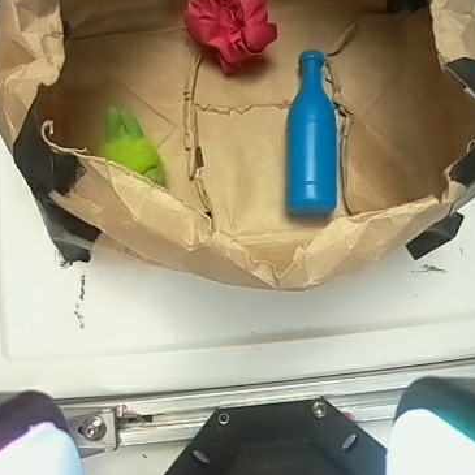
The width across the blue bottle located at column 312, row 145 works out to 3.2 centimeters.
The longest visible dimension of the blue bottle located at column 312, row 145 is 11.3 centimeters.
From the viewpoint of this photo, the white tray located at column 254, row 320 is 29.0 centimeters away.
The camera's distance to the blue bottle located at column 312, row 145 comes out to 27.1 centimeters.
